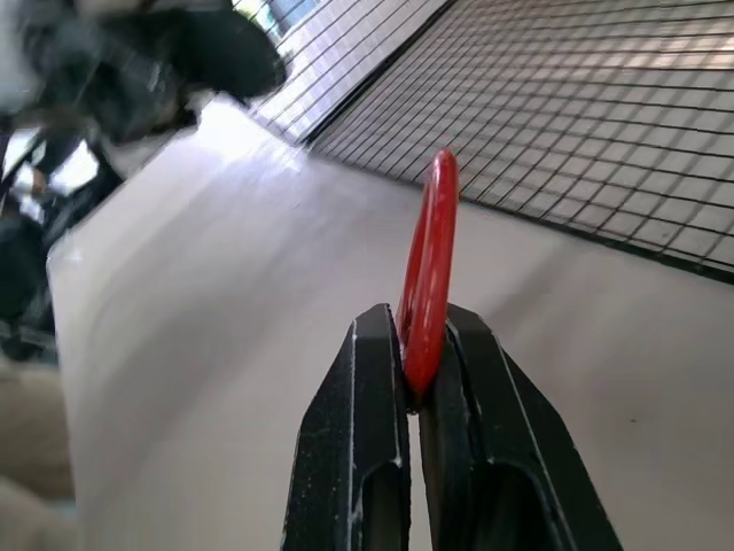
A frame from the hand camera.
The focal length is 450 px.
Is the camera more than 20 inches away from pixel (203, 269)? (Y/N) N.
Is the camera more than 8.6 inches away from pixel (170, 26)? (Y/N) N.
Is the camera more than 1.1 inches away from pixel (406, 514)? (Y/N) Y.
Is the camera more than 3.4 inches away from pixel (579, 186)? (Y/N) Y.
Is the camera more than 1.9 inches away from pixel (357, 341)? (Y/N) Y.
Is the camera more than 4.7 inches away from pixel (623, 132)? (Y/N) Y.
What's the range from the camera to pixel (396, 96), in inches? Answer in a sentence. It's roughly 12.8 inches from the lens.
